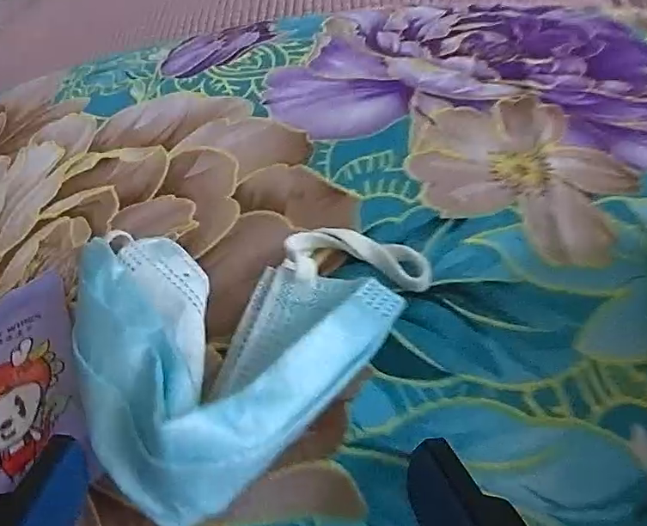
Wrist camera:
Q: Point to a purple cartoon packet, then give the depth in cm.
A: [11, 382], 14.1cm
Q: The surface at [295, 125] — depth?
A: 22.9cm
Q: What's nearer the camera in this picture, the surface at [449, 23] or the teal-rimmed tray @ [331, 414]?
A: The camera can't see the teal-rimmed tray from here.
